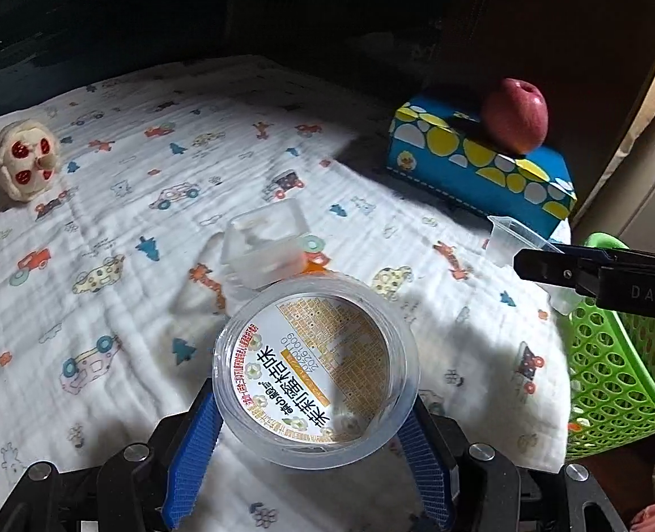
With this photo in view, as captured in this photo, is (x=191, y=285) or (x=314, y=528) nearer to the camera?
(x=314, y=528)

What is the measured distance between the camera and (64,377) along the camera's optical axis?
170 millimetres

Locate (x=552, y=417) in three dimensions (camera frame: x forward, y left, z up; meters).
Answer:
(0.213, -0.180, -0.113)

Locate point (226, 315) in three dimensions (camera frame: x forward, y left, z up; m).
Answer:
(0.232, 0.069, -0.034)

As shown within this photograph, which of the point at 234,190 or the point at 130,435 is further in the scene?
the point at 234,190

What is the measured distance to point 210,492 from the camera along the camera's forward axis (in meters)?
0.15

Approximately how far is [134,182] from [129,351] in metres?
0.20

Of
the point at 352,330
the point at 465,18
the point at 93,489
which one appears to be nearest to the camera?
the point at 93,489

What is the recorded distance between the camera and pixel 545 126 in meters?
0.30

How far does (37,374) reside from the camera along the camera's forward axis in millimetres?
164

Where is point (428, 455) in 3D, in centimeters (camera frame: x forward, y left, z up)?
(8.0, -2.8, -4.9)

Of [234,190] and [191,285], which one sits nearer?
[191,285]

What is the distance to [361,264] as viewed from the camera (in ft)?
0.96

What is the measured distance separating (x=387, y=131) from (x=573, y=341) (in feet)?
1.28

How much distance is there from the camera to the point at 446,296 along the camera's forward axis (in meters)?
0.29

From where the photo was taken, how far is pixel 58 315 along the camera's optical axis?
19.7 centimetres

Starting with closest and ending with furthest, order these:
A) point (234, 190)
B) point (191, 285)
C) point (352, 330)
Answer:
point (352, 330) < point (191, 285) < point (234, 190)

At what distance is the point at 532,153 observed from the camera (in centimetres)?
35.7

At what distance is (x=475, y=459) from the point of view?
0.230 ft

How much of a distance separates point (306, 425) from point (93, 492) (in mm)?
67

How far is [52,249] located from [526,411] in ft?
1.35

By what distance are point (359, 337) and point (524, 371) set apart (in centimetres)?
20.3

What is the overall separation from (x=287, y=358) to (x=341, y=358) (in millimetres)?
19
